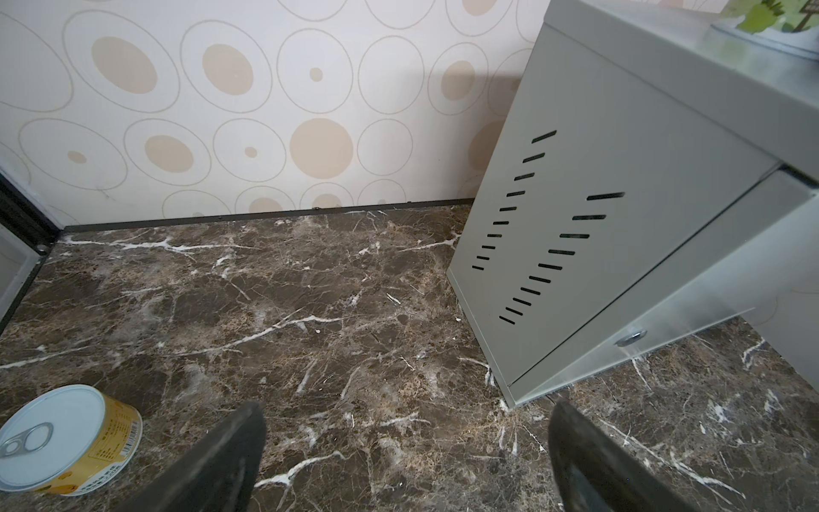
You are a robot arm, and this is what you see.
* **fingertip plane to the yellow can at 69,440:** 95 millimeters
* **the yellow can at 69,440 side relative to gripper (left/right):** left
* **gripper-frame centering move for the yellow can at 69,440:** left 287 millimeters, down 155 millimeters
